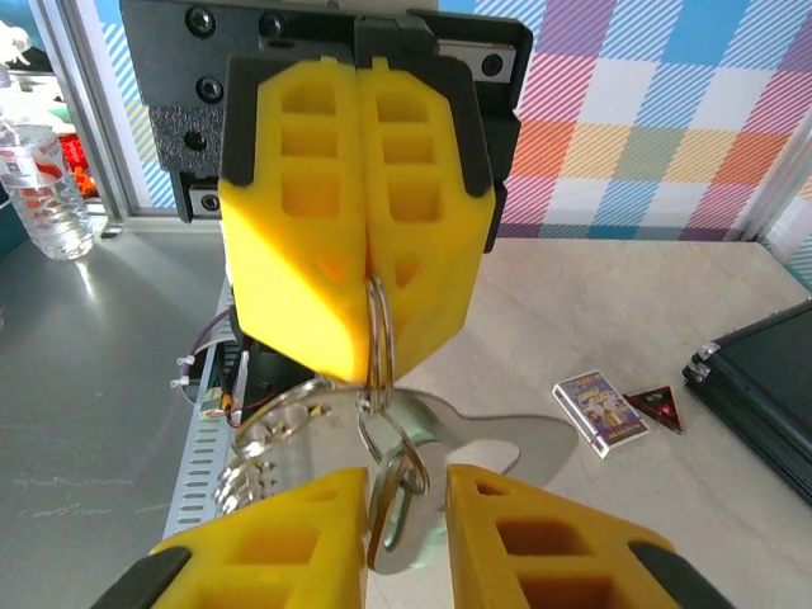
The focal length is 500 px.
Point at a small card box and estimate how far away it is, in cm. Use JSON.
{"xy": [602, 412], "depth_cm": 51.4}
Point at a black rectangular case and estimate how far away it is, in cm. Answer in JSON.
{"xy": [761, 382], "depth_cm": 49.4}
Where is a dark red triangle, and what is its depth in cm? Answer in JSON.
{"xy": [657, 405], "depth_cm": 54.2}
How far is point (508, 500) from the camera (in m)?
0.07
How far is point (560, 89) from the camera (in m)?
0.67
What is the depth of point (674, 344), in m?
0.63
